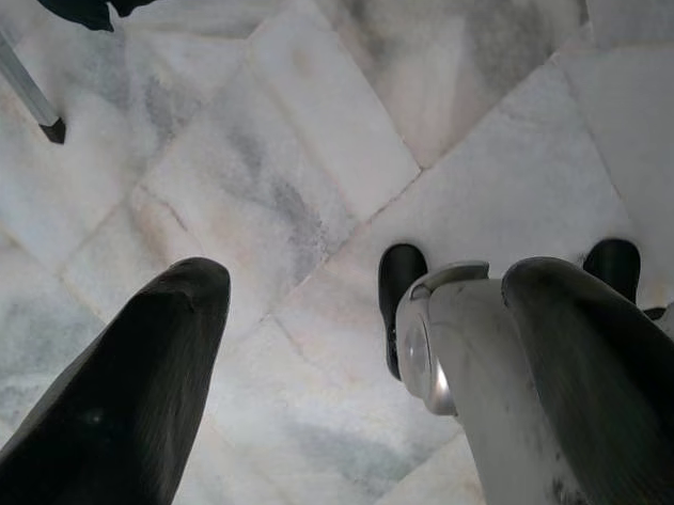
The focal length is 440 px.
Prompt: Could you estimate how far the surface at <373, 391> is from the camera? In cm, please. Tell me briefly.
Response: Estimated at 62.7 centimeters.

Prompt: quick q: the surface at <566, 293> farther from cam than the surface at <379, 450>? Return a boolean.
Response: false

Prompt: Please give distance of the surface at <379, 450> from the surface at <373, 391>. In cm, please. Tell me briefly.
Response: roughly 9.1 centimeters

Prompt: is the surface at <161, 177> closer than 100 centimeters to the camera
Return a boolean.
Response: true

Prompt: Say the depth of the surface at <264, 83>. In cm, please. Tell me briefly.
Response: The camera is 60.3 centimeters from the surface at <264, 83>.

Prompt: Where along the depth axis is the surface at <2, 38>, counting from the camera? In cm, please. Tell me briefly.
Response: Roughly 51.1 centimeters.

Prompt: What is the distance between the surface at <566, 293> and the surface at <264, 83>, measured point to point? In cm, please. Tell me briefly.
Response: roughly 59.5 centimeters

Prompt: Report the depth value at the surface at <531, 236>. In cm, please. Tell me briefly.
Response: Maybe 58.9 centimeters.

